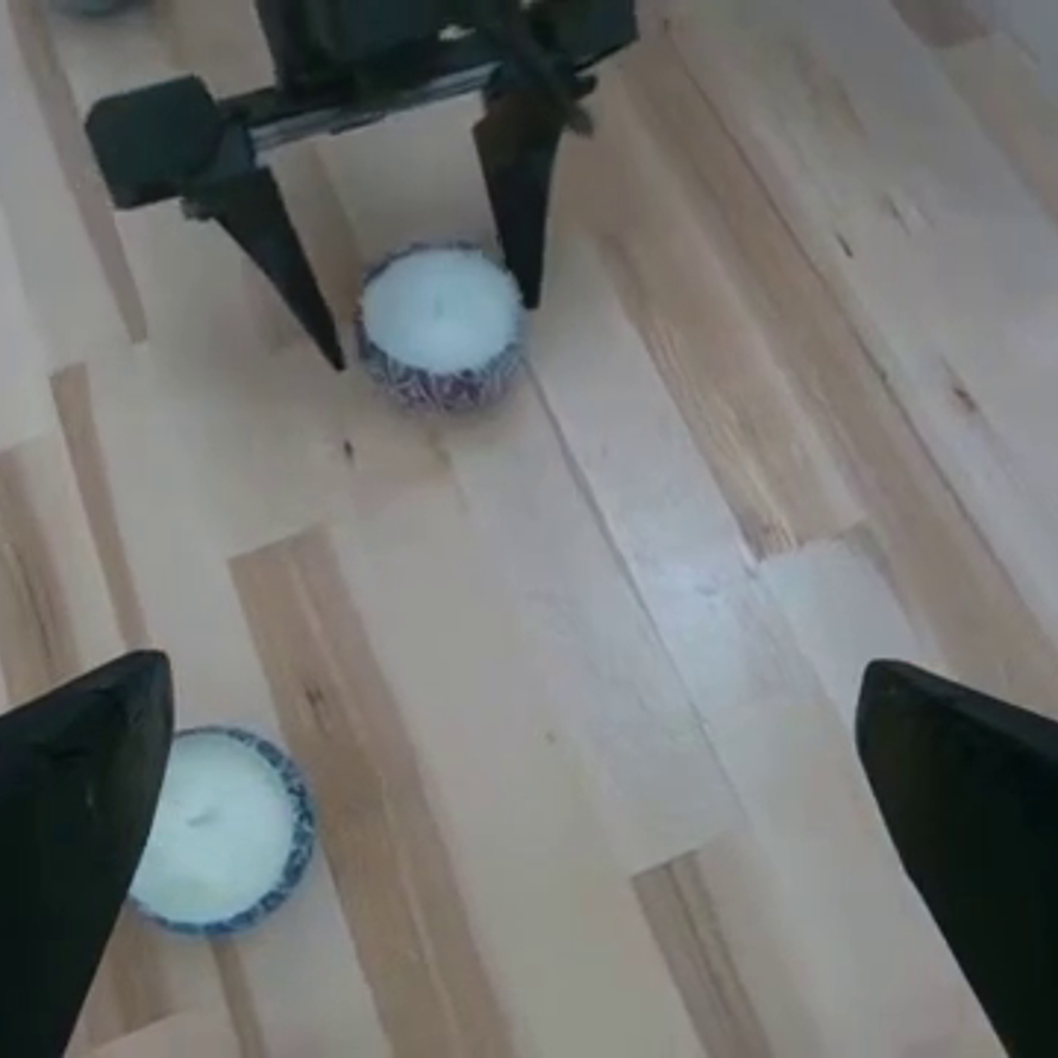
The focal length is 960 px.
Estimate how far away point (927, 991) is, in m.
0.295
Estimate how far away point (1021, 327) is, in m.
0.368
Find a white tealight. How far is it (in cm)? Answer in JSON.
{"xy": [224, 836], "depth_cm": 28.5}
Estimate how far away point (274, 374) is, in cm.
37.1
